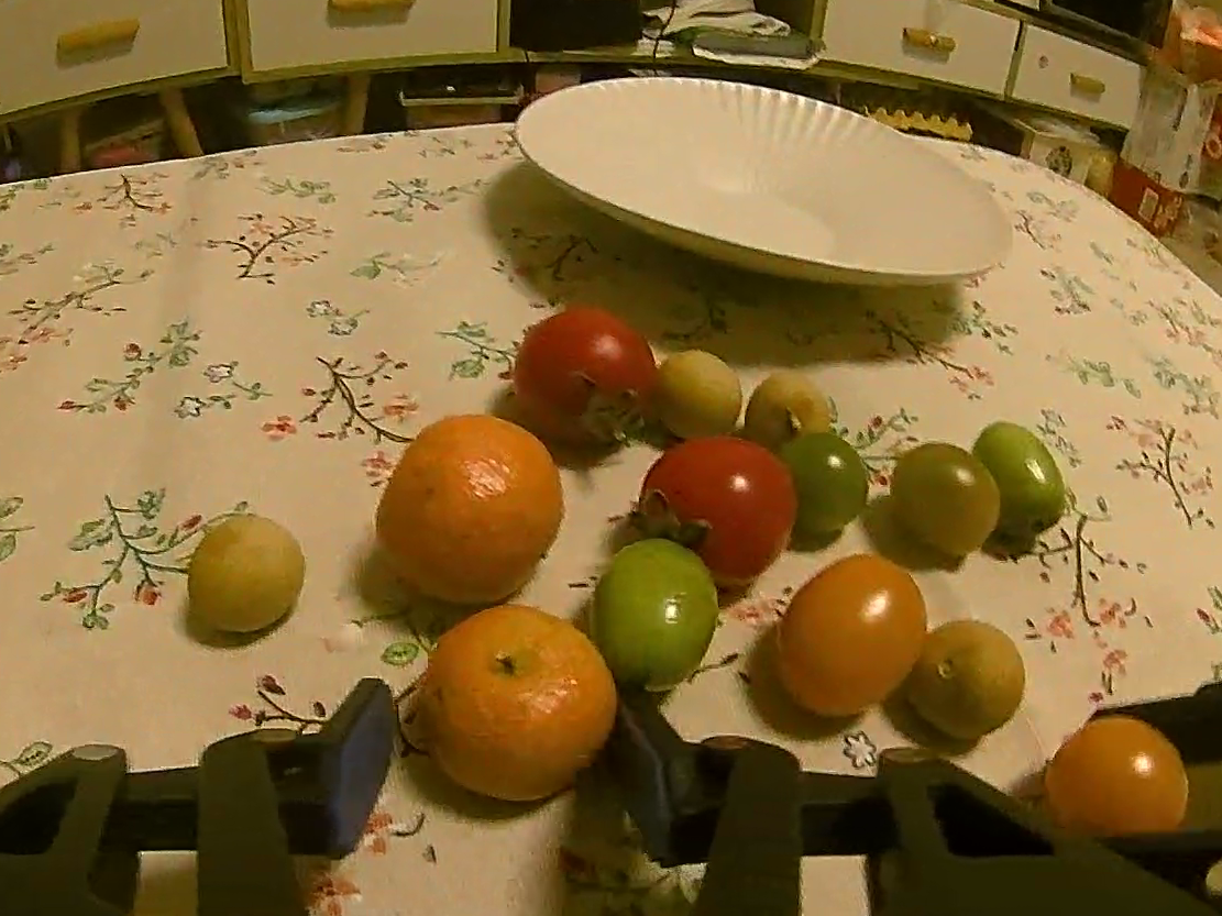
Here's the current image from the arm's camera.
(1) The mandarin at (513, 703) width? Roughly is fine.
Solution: roughly 4 cm
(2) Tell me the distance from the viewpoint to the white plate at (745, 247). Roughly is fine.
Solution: roughly 23 cm
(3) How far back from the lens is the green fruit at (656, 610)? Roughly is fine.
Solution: roughly 16 cm
